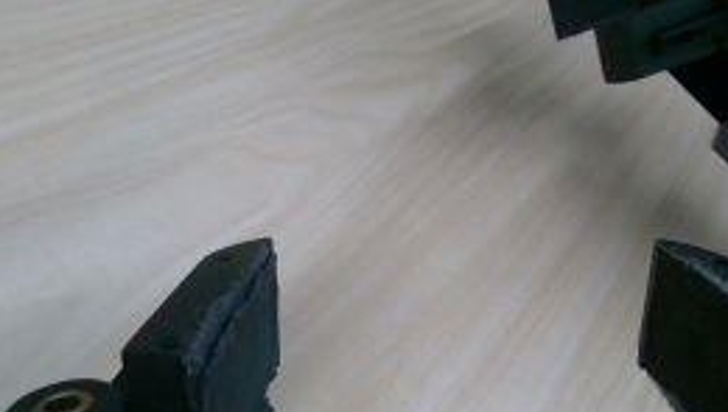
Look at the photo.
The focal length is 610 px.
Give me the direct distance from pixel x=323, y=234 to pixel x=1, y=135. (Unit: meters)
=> Somewhere around 0.103 m.
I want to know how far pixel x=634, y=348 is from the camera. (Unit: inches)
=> Somewhere near 10.1 in.
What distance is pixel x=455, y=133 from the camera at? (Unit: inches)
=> 11.3 in or so.
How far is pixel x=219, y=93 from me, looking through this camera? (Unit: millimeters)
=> The camera is 236 mm from pixel x=219, y=93.
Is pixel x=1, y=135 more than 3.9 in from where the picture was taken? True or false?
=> True.
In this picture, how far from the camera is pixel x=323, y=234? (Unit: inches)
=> The camera is 8.7 in from pixel x=323, y=234.
